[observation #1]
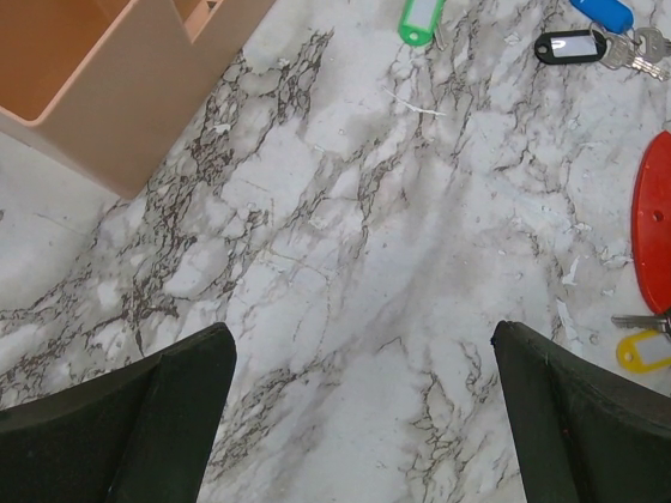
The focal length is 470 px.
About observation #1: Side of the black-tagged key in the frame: right.
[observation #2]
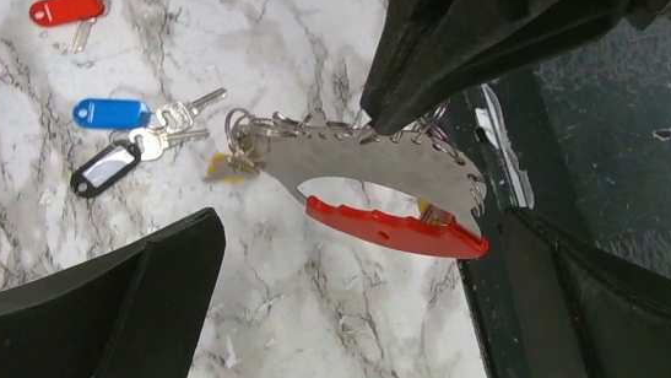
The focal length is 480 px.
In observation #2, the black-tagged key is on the left.
